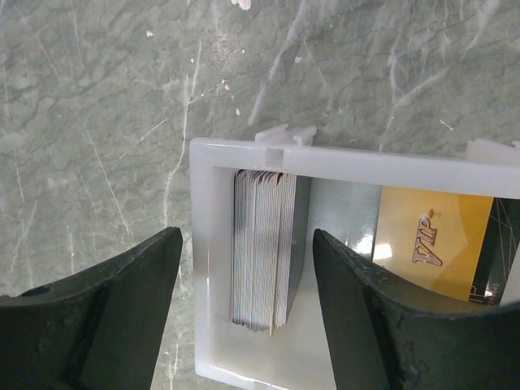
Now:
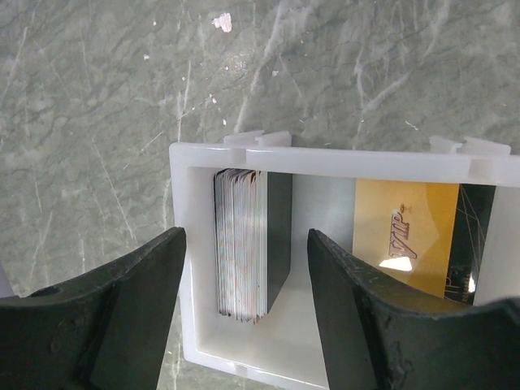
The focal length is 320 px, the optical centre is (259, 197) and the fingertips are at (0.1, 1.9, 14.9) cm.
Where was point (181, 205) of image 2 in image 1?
[200, 206]
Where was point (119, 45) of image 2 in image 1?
[118, 19]
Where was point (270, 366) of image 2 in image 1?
[289, 381]
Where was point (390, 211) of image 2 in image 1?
[418, 216]
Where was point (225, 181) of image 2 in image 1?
[247, 181]
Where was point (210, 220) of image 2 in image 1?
[228, 223]
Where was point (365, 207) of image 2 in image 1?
[391, 212]
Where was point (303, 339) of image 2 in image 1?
[321, 350]
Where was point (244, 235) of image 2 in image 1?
[265, 241]
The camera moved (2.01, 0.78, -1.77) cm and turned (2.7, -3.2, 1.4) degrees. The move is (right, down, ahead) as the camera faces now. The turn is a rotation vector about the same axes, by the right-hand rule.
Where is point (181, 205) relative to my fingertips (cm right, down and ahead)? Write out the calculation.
Match in image 1: (200, 206)
Lens distortion: small
With the camera's turn undone = (200, 206) rotated by (-2.7, 3.2, -1.4) degrees = (219, 222)
Shift in x = 219 − 181 = 38 px
Pixels from centre = 219 − 259 = -40 px
Depth = (focal length × move right − pixels from centre × move ahead) ÷ shift = (320 × 2.01 − (-40) × (-1.77)) ÷ 38 = (643.2 − 70.8) ÷ 38 = 572.4 ÷ 38 = 15.1 cm
Right of the camera = (x − centre x) × depth ÷ focal length = (181 − 259) × 15.1 ÷ 320 = -3.7 cm
Down from the camera = (y − centre y) × depth ÷ focal length = (205 − 197) × 15.1 ÷ 320 = 0.4 cm
From the fingertips = (right, down, depth) − fingertips = (-3.7, 0.4, 15.1) − (0.1, 1.9, 14.9) = (-3.8, -1.5, 0.2) cm
Between the fingers? maybe
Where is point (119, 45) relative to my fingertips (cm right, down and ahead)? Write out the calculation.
Match in image 1: (118, 19)
Lens distortion: small
With the camera's turn undone = (118, 19) rotated by (-2.7, 3.2, -1.4) degrees = (138, 45)
Shift in x = 138 − 119 = 19 px
Pixels from centre = 138 − 259 = -121 px
Depth = (focal length × move right − pixels from centre × move ahead) ÷ shift = (320 × 2.01 − (-121) × (-1.77)) ÷ 19 = (643.2 − 214.17) ÷ 19 = 429.03 ÷ 19 = 22.6 cm
Right of the camera = (x − centre x) × depth ÷ focal length = (119 − 259) × 22.6 ÷ 320 = -9.9 cm
Down from the camera = (y − centre y) × depth ÷ focal length = (45 − 197) × 22.6 ÷ 320 = -10.7 cm
From the fingertips = (right, down, depth) − fingertips = (-9.9, -10.7, 22.6) − (0.1, 1.9, 14.9) = (-10.0, -12.6, 7.7) cm
Between the fingers? no
